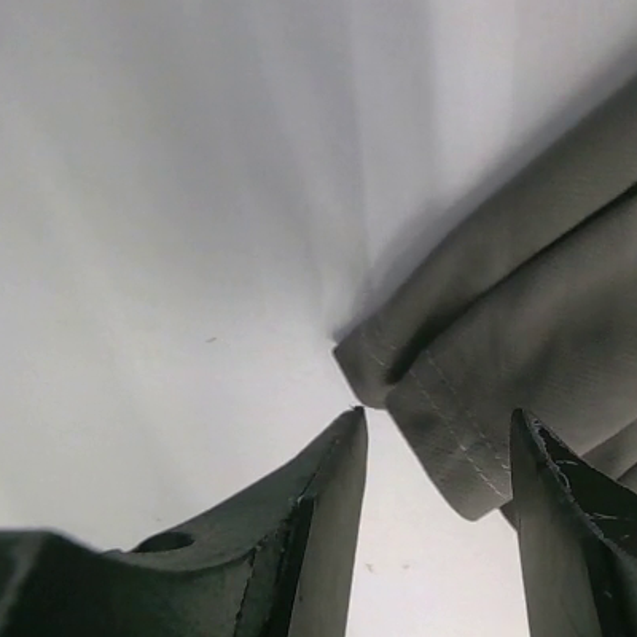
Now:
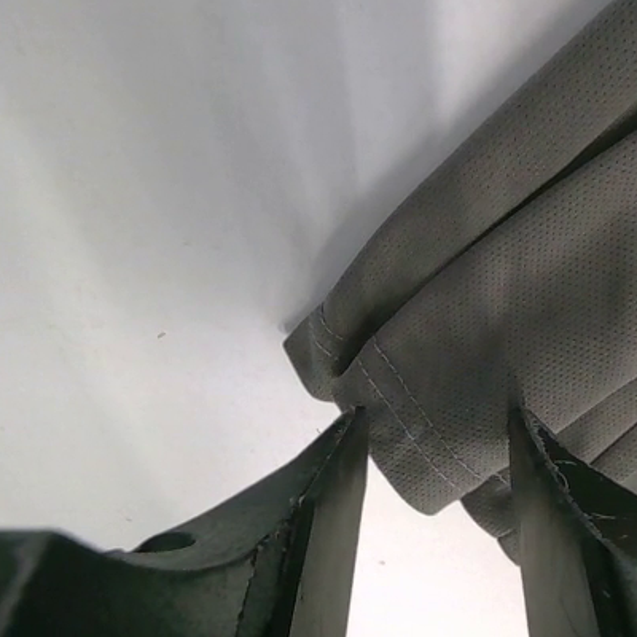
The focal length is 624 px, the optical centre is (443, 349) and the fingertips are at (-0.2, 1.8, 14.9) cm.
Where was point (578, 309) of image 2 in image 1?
[626, 328]
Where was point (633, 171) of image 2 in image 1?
out of view
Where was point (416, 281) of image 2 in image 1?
[471, 296]
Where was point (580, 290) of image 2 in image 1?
[629, 310]
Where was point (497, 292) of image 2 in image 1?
[549, 309]
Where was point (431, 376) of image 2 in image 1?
[483, 388]
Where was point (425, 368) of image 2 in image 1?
[478, 381]
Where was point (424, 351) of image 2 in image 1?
[476, 364]
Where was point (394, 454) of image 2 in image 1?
[445, 464]
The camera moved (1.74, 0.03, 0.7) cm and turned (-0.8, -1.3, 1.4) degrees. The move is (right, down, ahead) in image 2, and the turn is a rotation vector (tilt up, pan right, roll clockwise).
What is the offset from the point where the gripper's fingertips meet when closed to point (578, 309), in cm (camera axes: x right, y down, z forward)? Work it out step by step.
Match in image 1: (626, 328)
Lens distortion: small
With the camera's turn undone = (626, 328) rotated by (0.8, 1.3, -1.4) degrees = (641, 314)
Shift in x = 641 - 578 = 63 px
Pixels from centre = 641 - 443 = 198 px
Depth = (focal length · move right - pixels from centre · move ahead) / shift = (624 · 1.74 - 198 · 0.7) / 63 = (1085.76 - 138.6) / 63 = 947.16 / 63 = 15.0 cm
Right of the camera = (x - centre x) · depth / focal length = (578 - 443) · 15.0 / 624 = 3.2 cm
Down from the camera = (y - centre y) · depth / focal length = (309 - 349) · 15.0 / 624 = -1.0 cm
Offset = (right, down, depth) - fingertips = (3.2, -1.0, 15.0) - (-0.2, 1.8, 14.9) = (3.4, -2.8, 0.1) cm
Would the fingertips close on that exact spot? no
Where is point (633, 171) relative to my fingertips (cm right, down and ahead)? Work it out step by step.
Match in image 1: out of view, so can't triangulate
Estimated depth ≈ 13.3 cm
Right of the camera = (x - centre x) · depth / focal length = (633 - 443) · 13.3 / 624 = 4.0 cm
Down from the camera = (y - centre y) · depth / focal length = (171 - 349) · 13.3 / 624 = -3.8 cm
Offset = (right, down, depth) - fingertips = (4.0, -3.8, 13.3) - (-0.2, 1.8, 14.9) = (4.2, -5.6, -1.6) cm
Would the fingertips close on that exact spot? no
